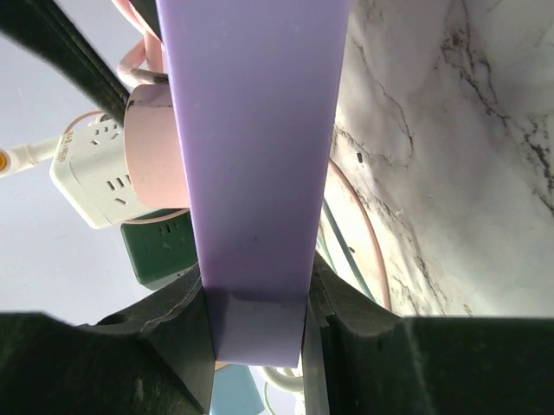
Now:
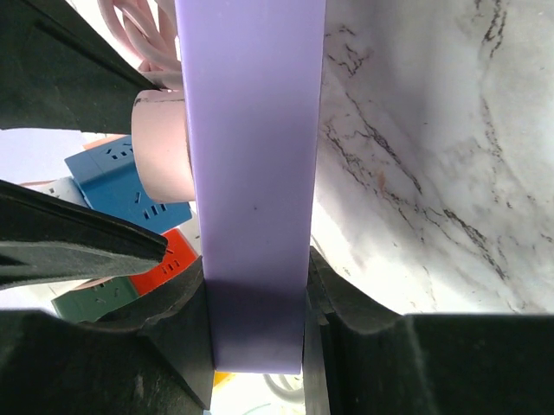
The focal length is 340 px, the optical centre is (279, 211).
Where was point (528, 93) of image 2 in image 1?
out of view
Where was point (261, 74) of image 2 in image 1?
out of view
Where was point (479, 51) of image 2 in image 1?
out of view
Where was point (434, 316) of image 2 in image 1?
on the gripper
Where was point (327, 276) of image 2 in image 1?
on the gripper
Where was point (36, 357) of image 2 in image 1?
on the gripper
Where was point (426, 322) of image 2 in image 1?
on the gripper
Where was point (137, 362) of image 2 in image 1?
on the gripper
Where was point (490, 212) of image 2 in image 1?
out of view
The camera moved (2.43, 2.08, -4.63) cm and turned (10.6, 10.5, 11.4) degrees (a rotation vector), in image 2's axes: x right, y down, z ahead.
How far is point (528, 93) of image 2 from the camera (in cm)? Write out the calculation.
Match in image 1: out of view, so can't triangulate
Depth ≈ 8.6 cm
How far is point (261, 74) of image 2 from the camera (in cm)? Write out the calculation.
Match in image 1: out of view, so can't triangulate
Depth ≈ 7.3 cm
